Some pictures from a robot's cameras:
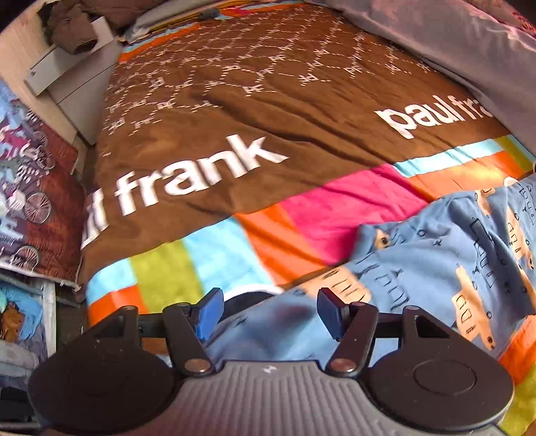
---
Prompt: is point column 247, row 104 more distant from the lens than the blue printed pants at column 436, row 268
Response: yes

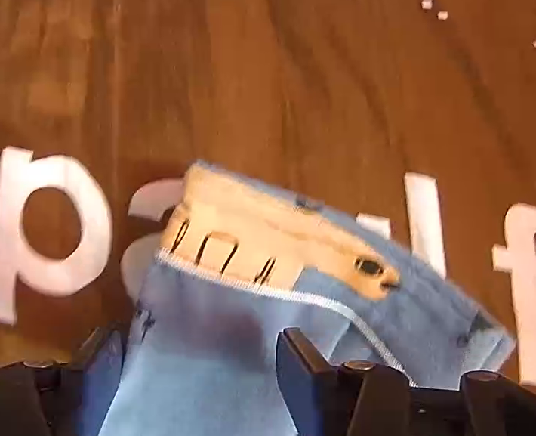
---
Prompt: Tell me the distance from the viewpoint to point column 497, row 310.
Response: about 20.1cm

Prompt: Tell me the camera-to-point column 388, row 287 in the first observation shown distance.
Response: about 19.2cm

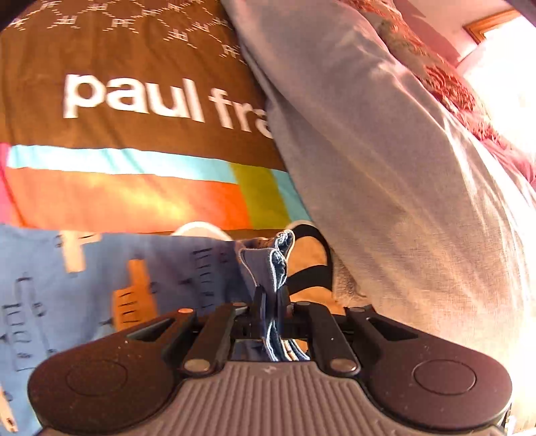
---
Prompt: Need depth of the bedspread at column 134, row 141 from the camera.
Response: about 21.8cm

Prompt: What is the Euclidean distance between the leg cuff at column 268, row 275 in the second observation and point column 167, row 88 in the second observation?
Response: about 9.2cm

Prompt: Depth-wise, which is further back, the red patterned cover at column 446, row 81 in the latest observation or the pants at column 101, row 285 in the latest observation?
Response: the red patterned cover

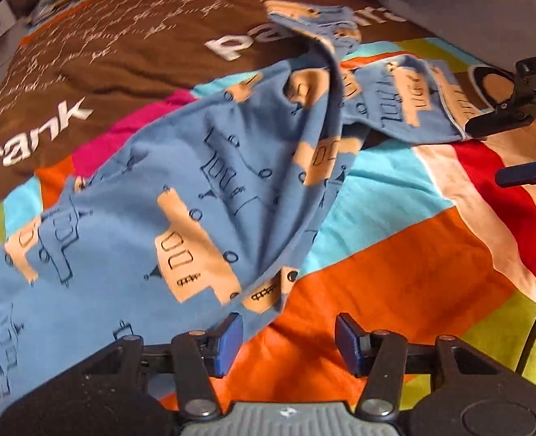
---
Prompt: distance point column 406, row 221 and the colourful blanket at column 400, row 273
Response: about 4.1cm

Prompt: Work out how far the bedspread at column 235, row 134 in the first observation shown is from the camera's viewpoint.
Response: about 32.3cm

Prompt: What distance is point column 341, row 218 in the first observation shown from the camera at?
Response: about 25.4cm

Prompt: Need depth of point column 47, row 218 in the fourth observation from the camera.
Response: about 20.9cm

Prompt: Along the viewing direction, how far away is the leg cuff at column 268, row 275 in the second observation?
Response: about 17.7cm

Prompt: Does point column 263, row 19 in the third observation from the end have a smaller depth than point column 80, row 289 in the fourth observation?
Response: no

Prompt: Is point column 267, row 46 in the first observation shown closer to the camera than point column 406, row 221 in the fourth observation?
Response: no

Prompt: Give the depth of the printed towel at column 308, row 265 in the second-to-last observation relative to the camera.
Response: about 32.7cm

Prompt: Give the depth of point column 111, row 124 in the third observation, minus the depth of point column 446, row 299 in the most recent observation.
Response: 3.0cm

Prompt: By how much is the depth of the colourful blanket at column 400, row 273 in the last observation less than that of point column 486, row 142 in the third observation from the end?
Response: 3.8cm

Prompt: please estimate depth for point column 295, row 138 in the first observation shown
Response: about 31.2cm

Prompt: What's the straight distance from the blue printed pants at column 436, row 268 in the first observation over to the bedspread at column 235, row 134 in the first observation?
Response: about 29.5cm

